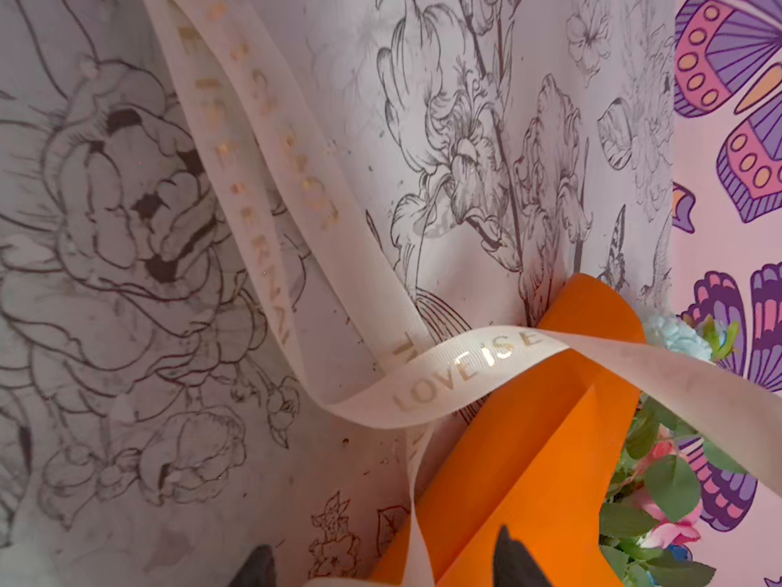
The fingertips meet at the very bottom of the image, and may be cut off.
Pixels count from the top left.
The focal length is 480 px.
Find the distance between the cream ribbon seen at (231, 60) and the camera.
0.134 m
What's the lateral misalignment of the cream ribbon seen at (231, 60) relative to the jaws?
left by 0.042 m
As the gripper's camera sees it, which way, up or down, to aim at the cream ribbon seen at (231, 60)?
up
